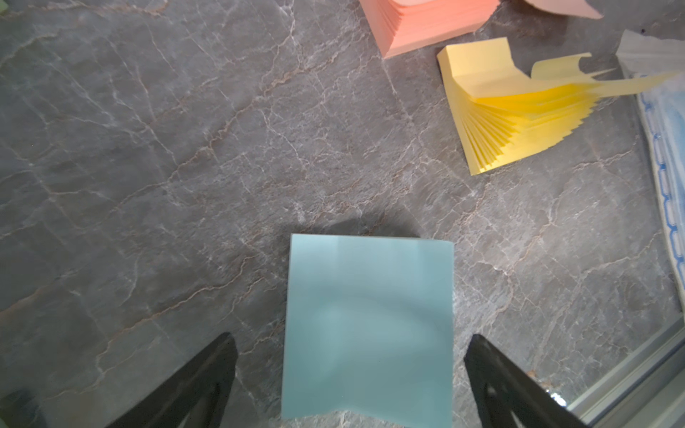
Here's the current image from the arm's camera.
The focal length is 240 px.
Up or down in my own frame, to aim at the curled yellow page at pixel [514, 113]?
I'd say up.

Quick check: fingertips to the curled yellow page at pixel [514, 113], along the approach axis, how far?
It's 7.3 cm.

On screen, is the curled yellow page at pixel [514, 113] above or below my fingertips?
In the frame, the curled yellow page at pixel [514, 113] is above the fingertips.

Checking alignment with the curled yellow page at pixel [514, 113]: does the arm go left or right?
right

